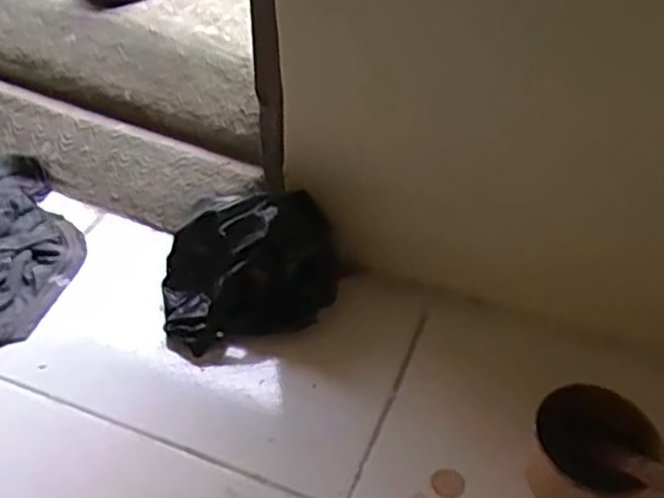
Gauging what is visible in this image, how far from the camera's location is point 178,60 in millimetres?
915

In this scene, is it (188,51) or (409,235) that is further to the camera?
(188,51)

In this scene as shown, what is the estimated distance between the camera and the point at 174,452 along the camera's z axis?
68.2 cm

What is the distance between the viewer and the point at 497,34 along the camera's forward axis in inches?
27.15

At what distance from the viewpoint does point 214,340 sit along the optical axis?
763mm

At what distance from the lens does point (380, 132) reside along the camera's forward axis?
77.3 centimetres

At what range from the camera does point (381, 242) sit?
0.812 m

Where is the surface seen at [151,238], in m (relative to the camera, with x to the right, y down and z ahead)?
(-0.214, -0.012, 0.897)

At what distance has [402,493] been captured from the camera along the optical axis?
655 millimetres

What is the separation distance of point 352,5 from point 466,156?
0.634 feet

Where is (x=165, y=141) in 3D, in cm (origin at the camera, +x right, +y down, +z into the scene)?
(-19.6, -12.6, 88.8)

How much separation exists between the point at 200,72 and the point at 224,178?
0.127 m

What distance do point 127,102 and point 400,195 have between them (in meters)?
0.353

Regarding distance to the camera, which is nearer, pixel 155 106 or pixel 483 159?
pixel 483 159

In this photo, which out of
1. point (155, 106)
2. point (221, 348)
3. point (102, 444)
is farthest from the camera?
point (155, 106)

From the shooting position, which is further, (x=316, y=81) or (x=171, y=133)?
(x=171, y=133)

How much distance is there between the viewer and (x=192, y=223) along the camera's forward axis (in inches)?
30.92

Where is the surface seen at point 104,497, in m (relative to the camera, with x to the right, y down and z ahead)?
(-0.198, 0.217, 0.659)

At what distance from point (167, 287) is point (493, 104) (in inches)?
14.97

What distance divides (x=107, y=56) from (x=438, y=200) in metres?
0.438

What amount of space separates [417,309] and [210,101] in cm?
33.3

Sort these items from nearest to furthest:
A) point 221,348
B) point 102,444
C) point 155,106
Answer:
point 102,444, point 221,348, point 155,106

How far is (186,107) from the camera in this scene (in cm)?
87.4
